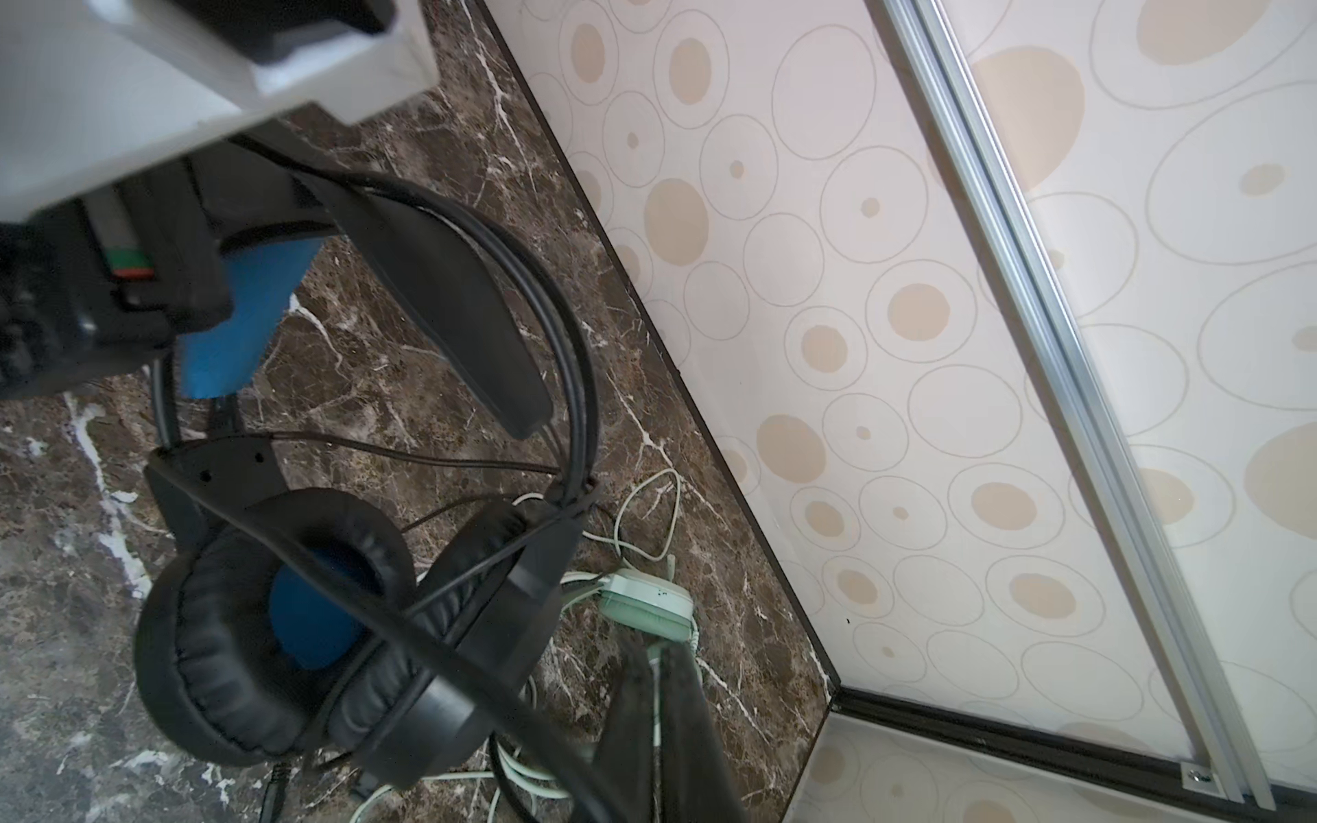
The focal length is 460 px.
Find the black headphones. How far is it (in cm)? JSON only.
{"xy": [409, 695], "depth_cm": 16.2}
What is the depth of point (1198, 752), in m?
0.48
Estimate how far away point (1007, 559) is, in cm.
52.6
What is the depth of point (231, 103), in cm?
8.4
